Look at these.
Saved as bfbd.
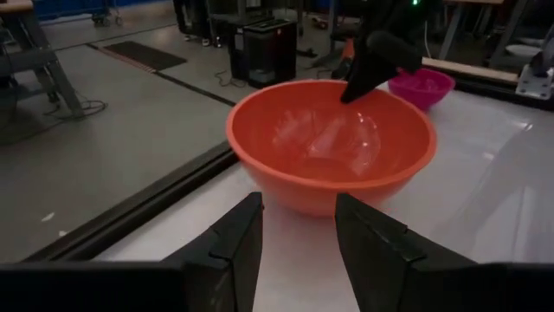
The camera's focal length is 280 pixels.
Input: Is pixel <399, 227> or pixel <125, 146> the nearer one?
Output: Pixel <399, 227> is nearer the lens.
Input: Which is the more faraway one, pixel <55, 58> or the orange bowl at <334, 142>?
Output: Farther: pixel <55, 58>
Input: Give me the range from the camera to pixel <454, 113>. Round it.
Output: I'd say 20 inches.
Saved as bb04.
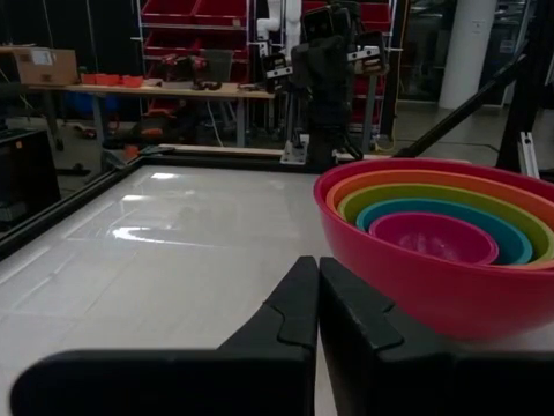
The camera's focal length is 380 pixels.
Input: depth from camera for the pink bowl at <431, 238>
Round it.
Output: Approximately 15 inches.
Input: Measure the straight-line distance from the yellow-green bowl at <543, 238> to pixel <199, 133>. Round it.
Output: 114 inches
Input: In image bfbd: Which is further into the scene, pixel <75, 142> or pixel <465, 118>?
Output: Pixel <75, 142> is further away.
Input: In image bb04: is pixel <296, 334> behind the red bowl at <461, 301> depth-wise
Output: no
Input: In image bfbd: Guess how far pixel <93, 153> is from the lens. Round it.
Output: That's 73 inches.
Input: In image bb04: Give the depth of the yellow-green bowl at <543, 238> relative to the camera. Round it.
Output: Estimated at 12 inches.
